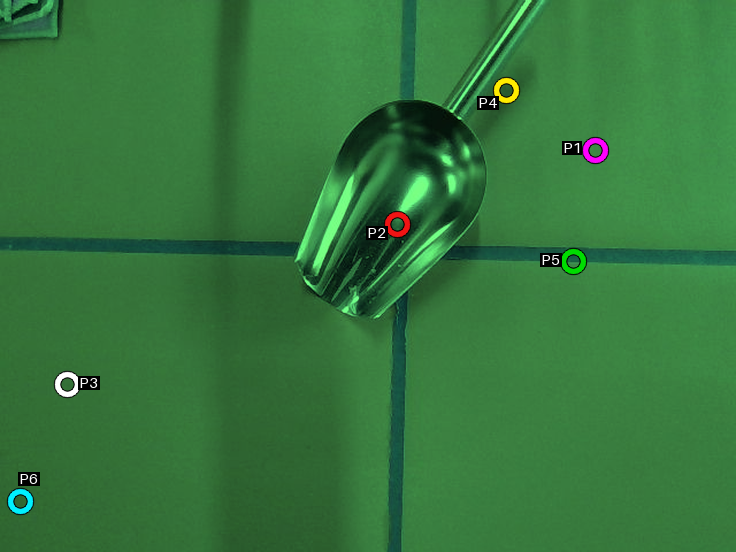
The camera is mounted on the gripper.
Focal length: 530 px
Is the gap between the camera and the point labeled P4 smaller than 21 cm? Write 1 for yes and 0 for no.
0
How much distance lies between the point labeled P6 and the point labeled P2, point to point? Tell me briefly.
Roughly 33.5 cm in a straight line.
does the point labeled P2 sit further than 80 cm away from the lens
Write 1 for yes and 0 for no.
0
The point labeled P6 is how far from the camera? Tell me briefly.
About 38.0 cm from the camera.
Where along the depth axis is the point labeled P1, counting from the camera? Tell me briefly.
It's roughly 36.5 cm from the lens.
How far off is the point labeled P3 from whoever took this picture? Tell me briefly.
38.2 cm, roughly.
